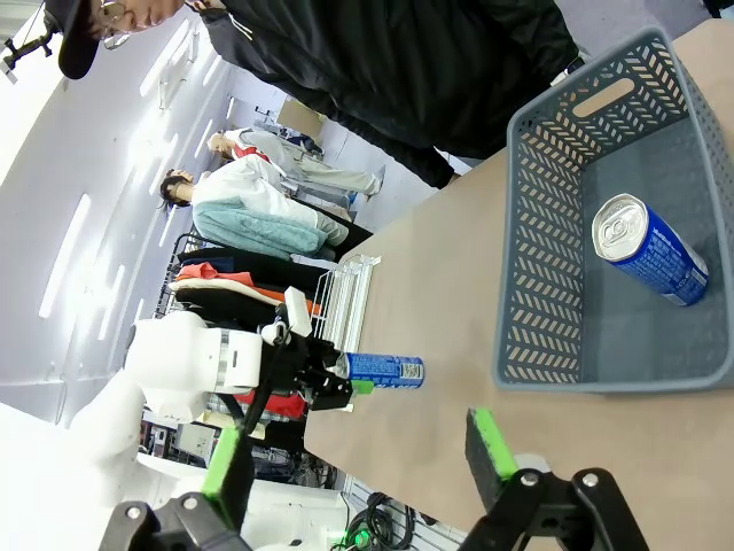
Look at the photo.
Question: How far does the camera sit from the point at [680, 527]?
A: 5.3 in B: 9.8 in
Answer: B

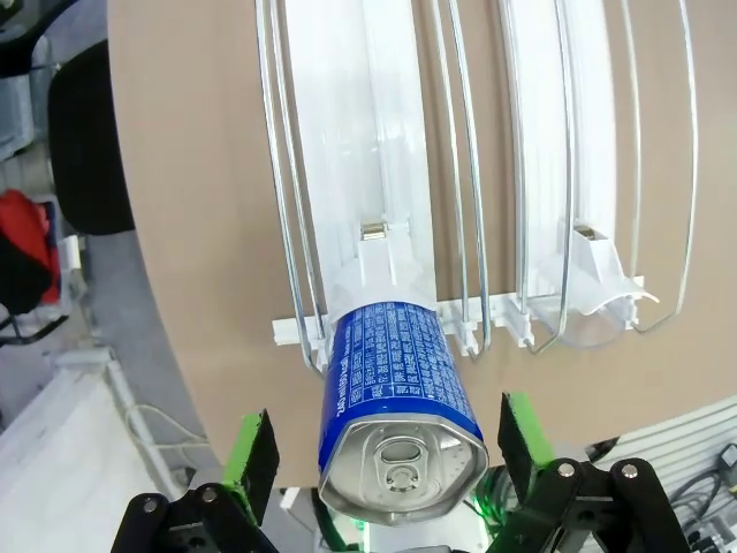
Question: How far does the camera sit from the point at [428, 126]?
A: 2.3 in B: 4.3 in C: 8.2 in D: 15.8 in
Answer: C

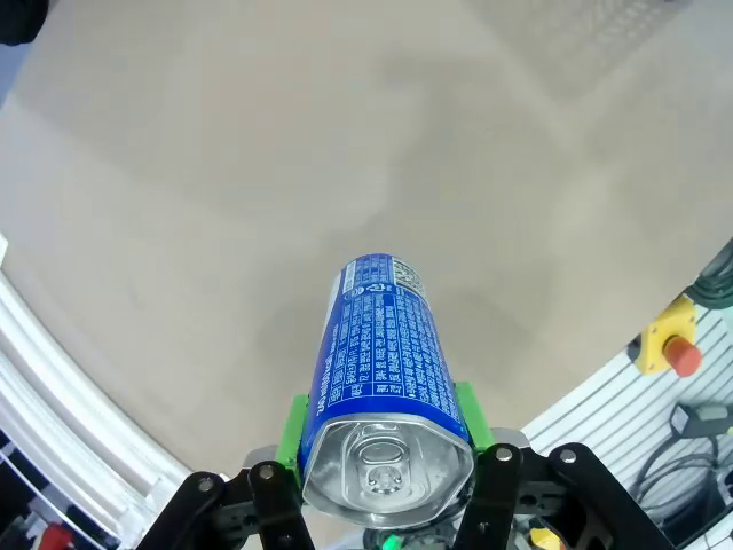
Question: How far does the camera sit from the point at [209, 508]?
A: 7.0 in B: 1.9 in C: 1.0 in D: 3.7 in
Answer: D

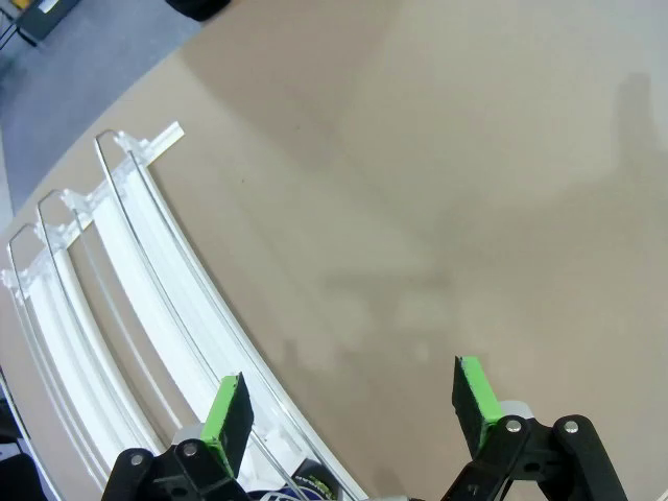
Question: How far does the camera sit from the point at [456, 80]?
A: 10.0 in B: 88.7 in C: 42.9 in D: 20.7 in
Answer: A

